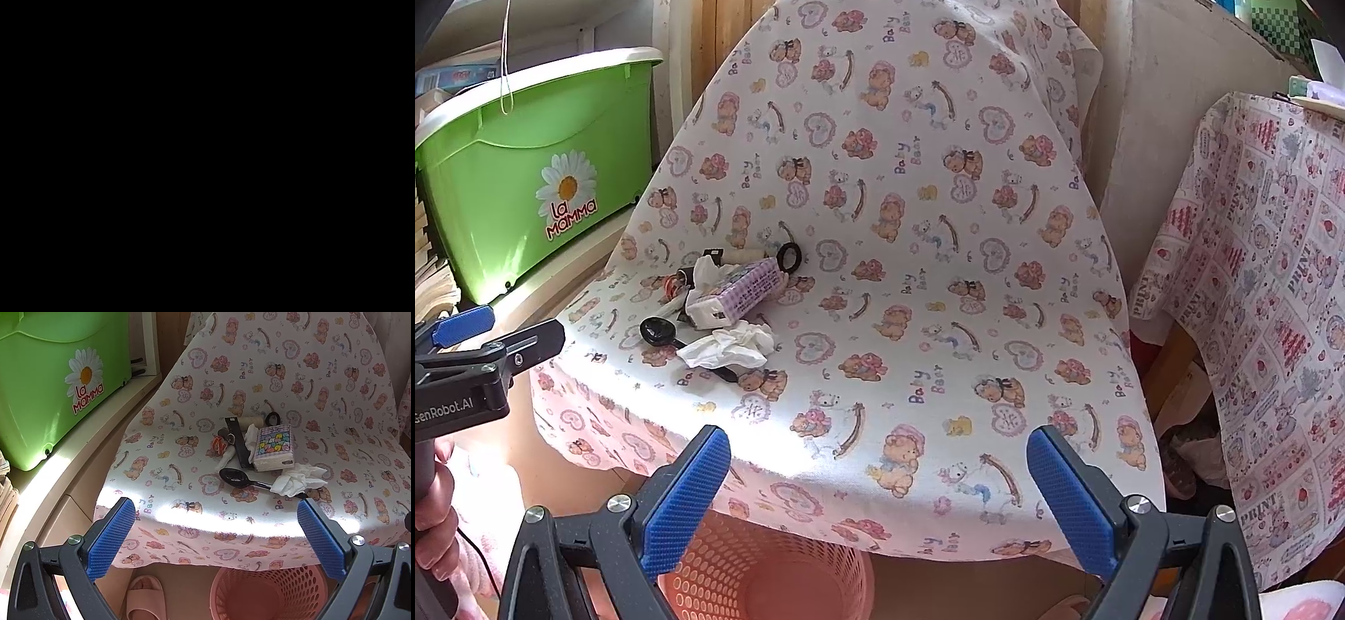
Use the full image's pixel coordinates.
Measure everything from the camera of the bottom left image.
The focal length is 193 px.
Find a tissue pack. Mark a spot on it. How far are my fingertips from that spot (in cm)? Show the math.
Where the fingertips would meet: pixel (214, 492), depth ~ 13.1 cm
Tissue pack: pixel (275, 450), depth ~ 24.0 cm
Forward = object depth - fingertip depth = 24.0 - 13.1 = 10.9 cm
Right of the fingertips ~ 7.7 cm
Down from the fingertips ~ -2.6 cm
Straight-line distance = sqrt(forward**2 + right**2 + down**2) = sqrt(10.9**2 + 7.7**2 + (-2.6)**2) = 13.6 cm
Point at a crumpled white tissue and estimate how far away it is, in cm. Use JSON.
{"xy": [298, 479], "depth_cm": 21.8}
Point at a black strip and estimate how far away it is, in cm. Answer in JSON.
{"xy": [238, 440], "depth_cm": 28.7}
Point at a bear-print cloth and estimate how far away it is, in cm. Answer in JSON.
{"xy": [279, 365], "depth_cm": 31.0}
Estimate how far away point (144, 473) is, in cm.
25.2
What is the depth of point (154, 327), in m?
0.440
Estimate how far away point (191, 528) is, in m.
0.193
